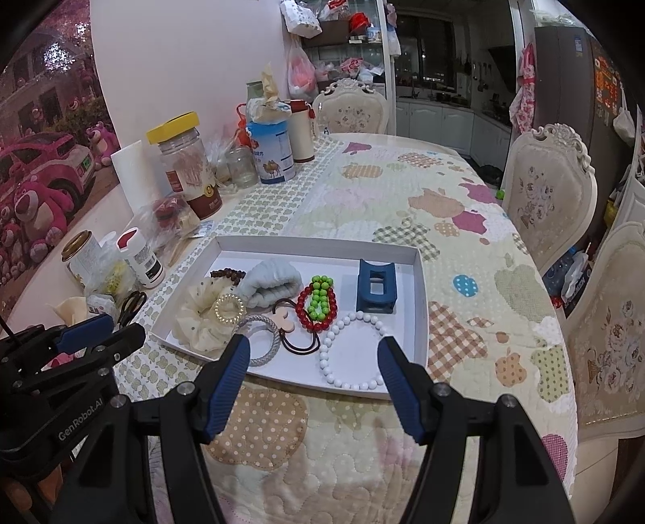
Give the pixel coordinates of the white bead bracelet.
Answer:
[352, 351]

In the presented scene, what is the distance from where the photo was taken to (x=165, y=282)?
1.277 feet

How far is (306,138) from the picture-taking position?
0.634 meters

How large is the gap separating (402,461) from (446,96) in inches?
150.72

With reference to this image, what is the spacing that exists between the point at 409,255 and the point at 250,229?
0.298 metres

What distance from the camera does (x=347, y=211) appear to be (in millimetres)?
465

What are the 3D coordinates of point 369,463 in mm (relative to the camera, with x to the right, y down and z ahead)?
(55, 176, 177)

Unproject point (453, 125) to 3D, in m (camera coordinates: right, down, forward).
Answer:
(1.838, -1.932, 2.352)

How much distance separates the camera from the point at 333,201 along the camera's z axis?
19.59 inches

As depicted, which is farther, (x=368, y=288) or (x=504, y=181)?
(x=504, y=181)

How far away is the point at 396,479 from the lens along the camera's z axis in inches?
6.28

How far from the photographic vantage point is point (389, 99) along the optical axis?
1.301 meters

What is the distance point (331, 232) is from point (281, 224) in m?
0.102

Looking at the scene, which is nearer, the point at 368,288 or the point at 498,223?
the point at 368,288

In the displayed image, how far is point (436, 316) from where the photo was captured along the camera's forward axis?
0.919 feet

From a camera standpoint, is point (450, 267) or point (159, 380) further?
point (450, 267)

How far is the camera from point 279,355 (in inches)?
10.70

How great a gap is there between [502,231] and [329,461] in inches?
19.01
